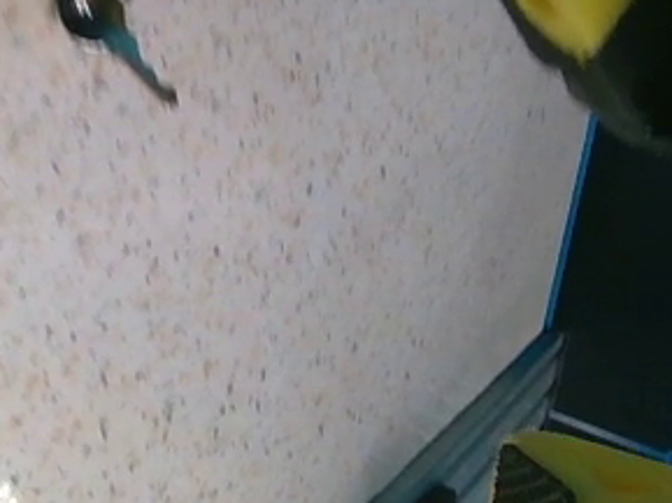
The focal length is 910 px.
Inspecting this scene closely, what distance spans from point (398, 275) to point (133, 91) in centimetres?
18.9

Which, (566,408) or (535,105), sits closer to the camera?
(535,105)

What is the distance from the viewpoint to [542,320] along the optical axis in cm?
60.8

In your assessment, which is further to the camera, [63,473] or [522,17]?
[63,473]

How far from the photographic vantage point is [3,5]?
149 mm

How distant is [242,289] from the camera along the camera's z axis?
254mm

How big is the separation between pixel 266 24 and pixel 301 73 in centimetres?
2.6

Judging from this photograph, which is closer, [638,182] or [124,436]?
[124,436]

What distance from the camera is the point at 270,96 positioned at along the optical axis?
0.24 m

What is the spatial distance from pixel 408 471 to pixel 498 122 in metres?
0.17

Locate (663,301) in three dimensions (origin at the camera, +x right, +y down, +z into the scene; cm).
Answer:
(21.0, 3.0, 63.7)

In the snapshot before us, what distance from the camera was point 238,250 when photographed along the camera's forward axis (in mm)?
245

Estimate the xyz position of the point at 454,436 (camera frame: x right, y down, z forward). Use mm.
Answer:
(59, 94, 496)

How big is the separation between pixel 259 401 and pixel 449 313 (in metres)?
0.16

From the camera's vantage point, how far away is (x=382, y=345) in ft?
1.20

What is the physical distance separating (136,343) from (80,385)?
1.9 cm

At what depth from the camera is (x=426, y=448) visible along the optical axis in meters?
0.46

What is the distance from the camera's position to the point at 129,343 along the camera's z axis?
214 mm

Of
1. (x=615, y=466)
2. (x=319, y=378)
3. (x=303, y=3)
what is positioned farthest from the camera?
(x=319, y=378)

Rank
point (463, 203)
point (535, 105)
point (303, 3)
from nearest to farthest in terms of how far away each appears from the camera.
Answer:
point (303, 3) → point (463, 203) → point (535, 105)

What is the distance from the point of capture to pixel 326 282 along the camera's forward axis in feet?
0.99

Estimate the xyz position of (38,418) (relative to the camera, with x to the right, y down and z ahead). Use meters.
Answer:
(-0.064, 0.036, 0.192)

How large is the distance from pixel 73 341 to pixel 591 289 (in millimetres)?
513
